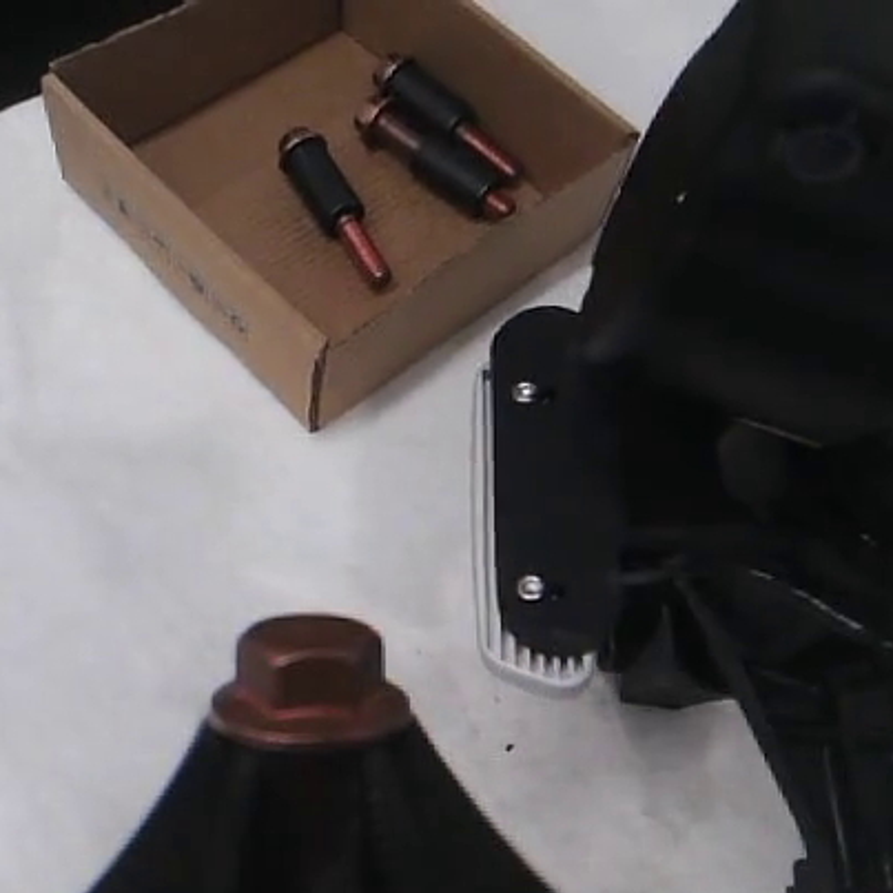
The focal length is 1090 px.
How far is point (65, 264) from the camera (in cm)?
41.3
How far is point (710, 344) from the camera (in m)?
0.168
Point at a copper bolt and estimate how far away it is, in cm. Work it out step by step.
Pixel: (309, 688)
Edges: (229, 682), (388, 682)
Span in the image = 388 - 229 = 159 px
True span ≈ 1.6 cm
Depth = focal length * true span / span in the image = 1090 * 1.6 / 159 = 11.0 cm
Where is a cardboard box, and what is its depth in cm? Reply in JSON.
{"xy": [171, 111], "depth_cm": 44.3}
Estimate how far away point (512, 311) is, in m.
0.410
